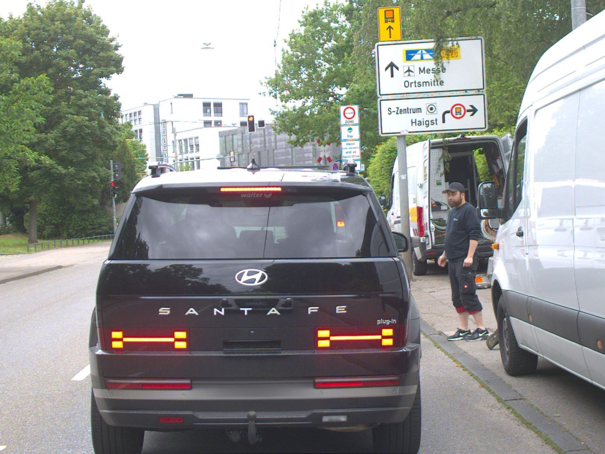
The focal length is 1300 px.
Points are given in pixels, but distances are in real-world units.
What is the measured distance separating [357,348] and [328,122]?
56.3 m

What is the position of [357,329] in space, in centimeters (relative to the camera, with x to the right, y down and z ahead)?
(29, 52, 666)

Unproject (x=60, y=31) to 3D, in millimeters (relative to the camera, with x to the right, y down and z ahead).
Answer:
(-11211, -9001, 59953)

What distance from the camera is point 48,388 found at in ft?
35.1

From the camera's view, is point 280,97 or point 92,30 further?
point 280,97

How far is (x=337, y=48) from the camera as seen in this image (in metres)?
64.4

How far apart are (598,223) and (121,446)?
304 cm

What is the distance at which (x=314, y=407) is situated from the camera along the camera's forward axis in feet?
21.0

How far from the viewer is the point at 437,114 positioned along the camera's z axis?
78.7 feet

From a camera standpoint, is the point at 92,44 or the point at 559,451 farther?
the point at 92,44

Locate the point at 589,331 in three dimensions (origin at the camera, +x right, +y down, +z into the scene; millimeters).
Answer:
(1749, 634, 7906)

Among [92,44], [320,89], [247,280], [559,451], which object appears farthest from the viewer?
[320,89]

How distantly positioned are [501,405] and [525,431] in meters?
1.05

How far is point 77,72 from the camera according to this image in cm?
5974

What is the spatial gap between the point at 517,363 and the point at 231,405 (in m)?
4.73

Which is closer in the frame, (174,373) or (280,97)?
(174,373)

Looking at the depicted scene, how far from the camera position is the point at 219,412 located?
6682 mm

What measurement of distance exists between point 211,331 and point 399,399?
3.41 feet

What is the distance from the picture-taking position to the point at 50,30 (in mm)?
59662

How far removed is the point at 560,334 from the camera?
882 centimetres

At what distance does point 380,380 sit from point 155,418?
1186mm

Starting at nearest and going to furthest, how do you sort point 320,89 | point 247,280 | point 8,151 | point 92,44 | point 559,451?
point 247,280 → point 559,451 → point 8,151 → point 92,44 → point 320,89

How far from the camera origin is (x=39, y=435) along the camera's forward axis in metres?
8.61
